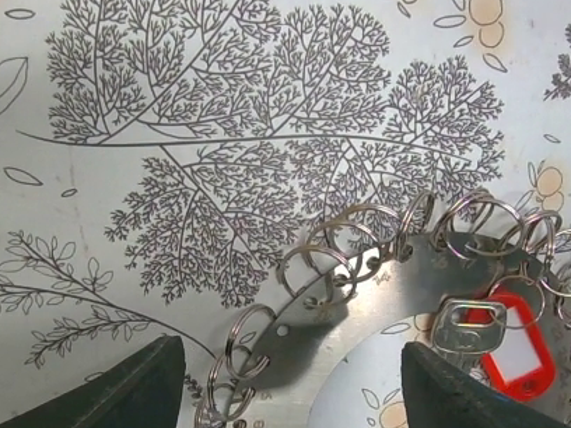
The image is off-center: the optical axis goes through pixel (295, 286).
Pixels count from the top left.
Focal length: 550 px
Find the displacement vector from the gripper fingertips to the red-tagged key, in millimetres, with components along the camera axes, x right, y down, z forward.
[82, 11, 46]
